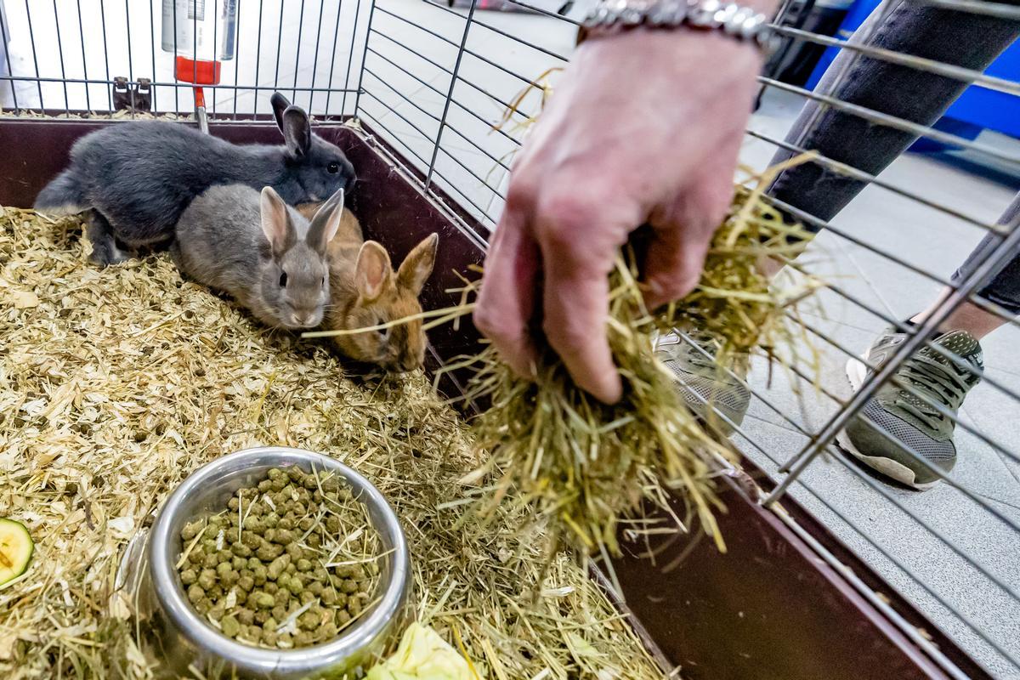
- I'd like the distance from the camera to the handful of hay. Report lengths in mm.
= 360
